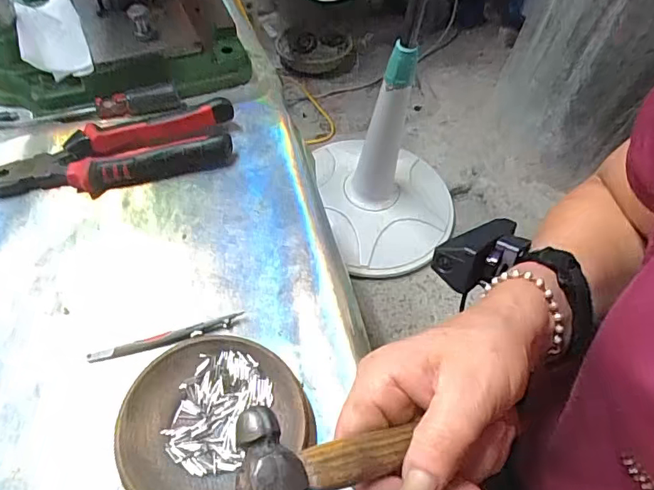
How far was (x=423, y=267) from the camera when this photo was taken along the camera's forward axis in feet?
3.344

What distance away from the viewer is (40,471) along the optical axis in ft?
0.933

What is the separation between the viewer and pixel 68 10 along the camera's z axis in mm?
495

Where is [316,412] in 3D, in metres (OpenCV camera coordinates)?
(-0.007, 0.110, 0.323)

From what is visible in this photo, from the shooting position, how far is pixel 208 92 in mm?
506

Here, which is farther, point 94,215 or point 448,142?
point 448,142

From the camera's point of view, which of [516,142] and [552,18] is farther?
[516,142]

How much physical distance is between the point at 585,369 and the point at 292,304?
0.624ft

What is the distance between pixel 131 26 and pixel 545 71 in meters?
0.890

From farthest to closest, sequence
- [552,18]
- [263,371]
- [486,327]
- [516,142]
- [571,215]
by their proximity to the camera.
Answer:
[516,142], [552,18], [571,215], [263,371], [486,327]

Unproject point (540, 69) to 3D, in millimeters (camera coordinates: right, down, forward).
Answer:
(450, -369, 1079)

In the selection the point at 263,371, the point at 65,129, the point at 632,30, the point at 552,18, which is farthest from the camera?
the point at 552,18

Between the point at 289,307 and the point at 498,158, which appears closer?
the point at 289,307

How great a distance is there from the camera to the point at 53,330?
33.7cm

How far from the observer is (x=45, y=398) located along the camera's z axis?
31.0 centimetres

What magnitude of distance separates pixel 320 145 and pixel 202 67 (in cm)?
73.3

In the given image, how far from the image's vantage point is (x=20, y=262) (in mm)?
367

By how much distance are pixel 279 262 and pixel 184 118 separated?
15.9 cm

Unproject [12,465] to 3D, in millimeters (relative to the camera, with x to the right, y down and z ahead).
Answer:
(-189, 132, 285)

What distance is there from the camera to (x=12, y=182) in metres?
0.392

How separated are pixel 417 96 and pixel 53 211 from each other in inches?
44.93

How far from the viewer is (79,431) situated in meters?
0.299

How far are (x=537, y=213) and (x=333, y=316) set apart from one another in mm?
904
